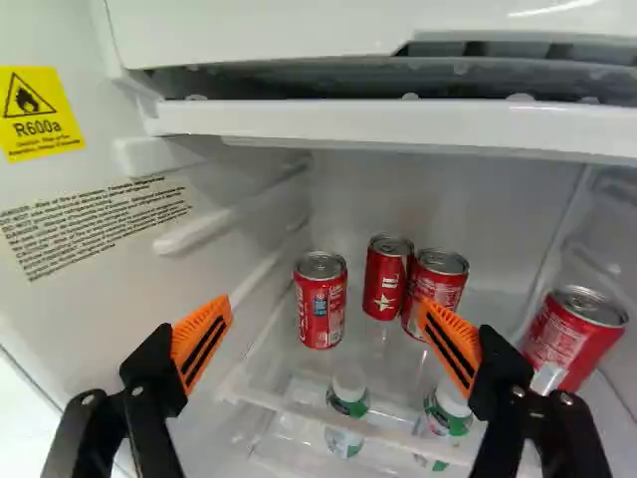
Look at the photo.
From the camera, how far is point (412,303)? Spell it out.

two hundred seventy-one millimetres

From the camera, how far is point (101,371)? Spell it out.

one hundred twenty-eight millimetres

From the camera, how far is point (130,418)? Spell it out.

eighty-eight millimetres

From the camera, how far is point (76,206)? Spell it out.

one hundred eight millimetres

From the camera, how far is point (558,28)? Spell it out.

sixty-nine millimetres

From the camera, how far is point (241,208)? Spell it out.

two hundred twenty-eight millimetres

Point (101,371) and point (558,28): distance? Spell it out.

two hundred forty-six millimetres

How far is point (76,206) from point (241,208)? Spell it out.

one hundred twenty-six millimetres

